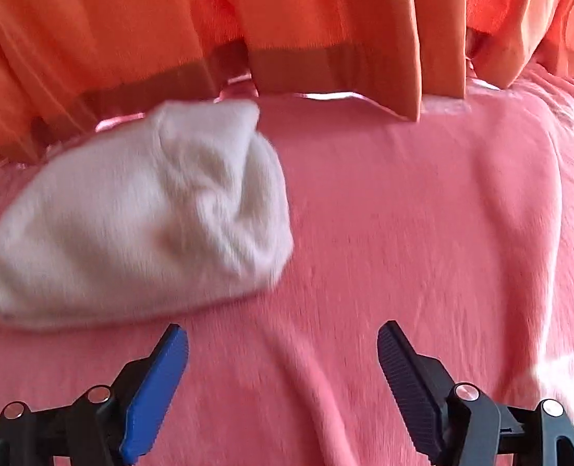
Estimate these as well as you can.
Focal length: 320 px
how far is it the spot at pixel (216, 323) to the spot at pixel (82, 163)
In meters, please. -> 0.191
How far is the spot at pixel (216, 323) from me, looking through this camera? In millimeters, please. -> 197
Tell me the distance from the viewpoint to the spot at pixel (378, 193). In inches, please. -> 9.9
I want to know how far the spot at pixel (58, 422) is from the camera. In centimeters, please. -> 6.0
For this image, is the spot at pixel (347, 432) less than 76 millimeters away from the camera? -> no
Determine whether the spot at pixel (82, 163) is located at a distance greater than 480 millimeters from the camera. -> no
